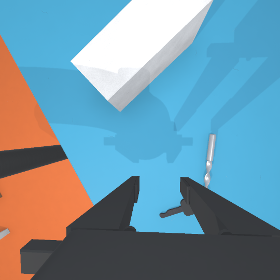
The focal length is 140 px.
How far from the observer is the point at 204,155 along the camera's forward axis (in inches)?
7.41

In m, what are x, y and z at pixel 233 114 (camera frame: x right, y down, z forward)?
(0.131, -0.035, 0.185)

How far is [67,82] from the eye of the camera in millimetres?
195

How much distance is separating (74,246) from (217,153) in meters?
0.196

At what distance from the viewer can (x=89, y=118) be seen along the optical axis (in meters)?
0.195

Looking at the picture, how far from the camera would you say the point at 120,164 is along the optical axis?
19.5 centimetres

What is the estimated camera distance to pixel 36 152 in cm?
56.3

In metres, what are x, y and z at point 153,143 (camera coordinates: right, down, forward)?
(0.019, 0.005, 0.191)

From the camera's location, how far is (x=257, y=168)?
185mm

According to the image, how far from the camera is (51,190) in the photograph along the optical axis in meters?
1.021

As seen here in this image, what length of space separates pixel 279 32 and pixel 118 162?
0.282 metres

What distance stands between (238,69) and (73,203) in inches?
46.70

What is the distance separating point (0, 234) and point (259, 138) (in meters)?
1.557

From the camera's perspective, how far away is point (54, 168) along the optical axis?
3.327 feet

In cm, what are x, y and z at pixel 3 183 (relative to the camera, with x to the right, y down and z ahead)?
(-101.0, 32.3, 103.7)

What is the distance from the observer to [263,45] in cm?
18.0

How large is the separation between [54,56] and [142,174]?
0.208m
